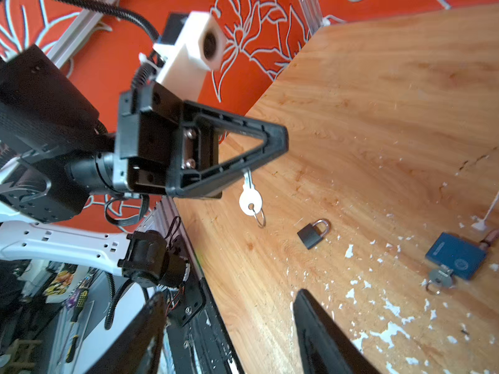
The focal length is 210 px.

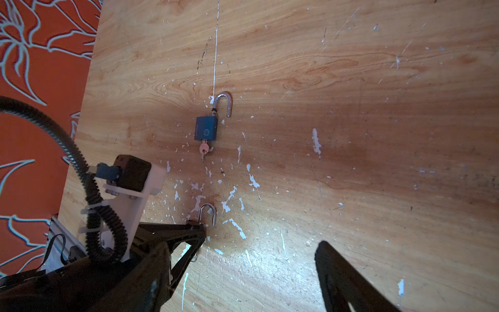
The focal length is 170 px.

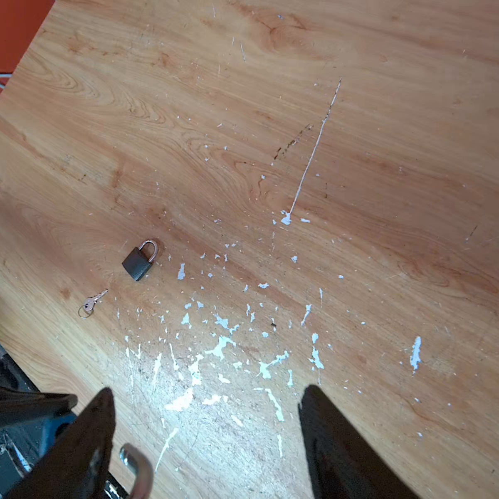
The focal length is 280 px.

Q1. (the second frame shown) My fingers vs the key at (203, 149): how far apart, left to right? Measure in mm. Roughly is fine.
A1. 59mm to the left

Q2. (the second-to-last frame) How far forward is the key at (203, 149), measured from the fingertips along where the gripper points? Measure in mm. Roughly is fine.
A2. 184mm

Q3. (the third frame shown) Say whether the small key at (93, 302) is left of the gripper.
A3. yes

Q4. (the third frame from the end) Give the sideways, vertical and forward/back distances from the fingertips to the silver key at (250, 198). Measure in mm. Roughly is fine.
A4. 15mm to the right, 11mm up, 64mm forward

